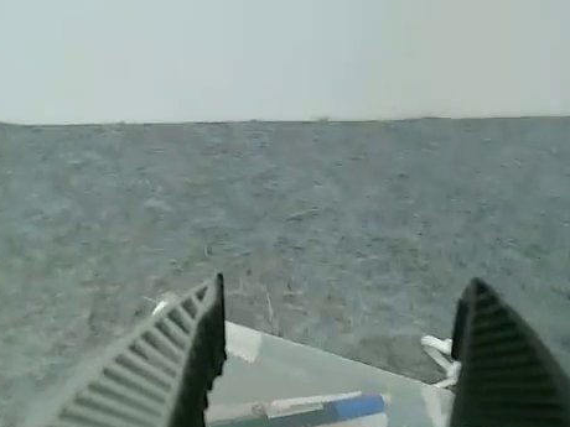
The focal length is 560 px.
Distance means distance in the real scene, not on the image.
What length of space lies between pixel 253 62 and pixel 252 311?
0.25m

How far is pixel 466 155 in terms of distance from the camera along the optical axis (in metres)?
0.45

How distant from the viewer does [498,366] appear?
88 millimetres

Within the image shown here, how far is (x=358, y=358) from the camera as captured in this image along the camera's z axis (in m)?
0.31

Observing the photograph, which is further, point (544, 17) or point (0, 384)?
point (544, 17)

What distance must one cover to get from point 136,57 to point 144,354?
0.42 metres

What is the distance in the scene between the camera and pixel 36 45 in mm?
455

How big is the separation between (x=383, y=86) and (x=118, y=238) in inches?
10.82

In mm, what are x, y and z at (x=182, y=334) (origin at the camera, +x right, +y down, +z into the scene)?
(-20, 23, 108)

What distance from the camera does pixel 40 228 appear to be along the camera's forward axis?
0.37 m

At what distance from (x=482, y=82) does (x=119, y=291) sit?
0.37m

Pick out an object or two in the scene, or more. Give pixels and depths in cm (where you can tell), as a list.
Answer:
- pouch [320,365]: 28.8 cm
- pens [301,409]

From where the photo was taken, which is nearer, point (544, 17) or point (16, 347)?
point (16, 347)

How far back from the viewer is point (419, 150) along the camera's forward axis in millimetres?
454

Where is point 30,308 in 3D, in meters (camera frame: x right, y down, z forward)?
(-0.146, 0.055, 0.322)

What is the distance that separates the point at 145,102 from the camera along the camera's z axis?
0.50m

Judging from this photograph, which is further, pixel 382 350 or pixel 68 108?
pixel 68 108

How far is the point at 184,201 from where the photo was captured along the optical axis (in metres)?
0.40
